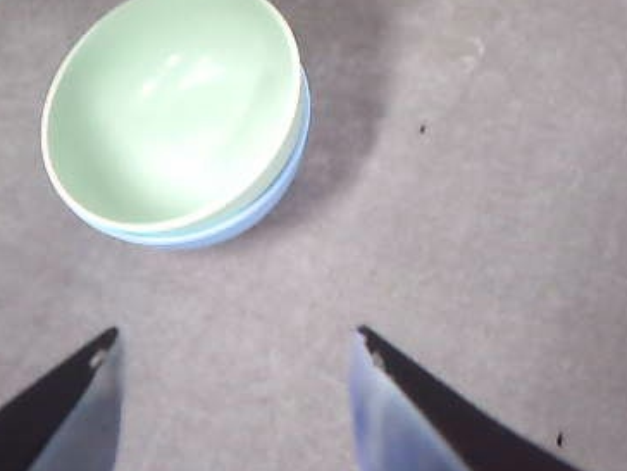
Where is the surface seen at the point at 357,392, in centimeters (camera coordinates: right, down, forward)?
(0.7, 2.5, 12.7)

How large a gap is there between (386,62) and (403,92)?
21mm

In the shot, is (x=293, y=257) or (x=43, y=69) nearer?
(x=293, y=257)

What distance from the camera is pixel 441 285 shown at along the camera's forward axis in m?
0.385

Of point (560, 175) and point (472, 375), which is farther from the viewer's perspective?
point (560, 175)

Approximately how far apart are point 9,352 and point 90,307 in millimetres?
48

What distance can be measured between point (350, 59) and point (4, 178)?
8.32 inches

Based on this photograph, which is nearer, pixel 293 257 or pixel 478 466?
pixel 478 466

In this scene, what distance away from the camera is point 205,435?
14.66 inches

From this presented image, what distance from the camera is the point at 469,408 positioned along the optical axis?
10.7 centimetres

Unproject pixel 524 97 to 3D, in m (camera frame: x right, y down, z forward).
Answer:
(0.109, -0.072, 0.413)

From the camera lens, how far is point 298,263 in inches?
15.71

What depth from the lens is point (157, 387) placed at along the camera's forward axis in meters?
0.383

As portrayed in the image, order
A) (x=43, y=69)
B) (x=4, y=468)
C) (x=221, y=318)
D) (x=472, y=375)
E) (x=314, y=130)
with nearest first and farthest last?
(x=4, y=468) → (x=472, y=375) → (x=221, y=318) → (x=314, y=130) → (x=43, y=69)

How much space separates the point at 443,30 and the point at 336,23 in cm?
6.1

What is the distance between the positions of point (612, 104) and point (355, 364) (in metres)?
0.321

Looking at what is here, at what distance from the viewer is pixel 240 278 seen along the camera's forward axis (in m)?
0.400

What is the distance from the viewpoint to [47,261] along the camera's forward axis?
41.5 centimetres

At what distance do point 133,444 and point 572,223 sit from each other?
23.7 centimetres

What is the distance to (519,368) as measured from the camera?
367mm

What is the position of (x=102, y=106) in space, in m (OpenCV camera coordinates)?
(-0.111, -0.068, 0.400)

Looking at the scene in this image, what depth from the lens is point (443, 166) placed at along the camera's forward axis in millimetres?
406

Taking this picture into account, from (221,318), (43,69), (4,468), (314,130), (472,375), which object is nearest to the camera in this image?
(4,468)
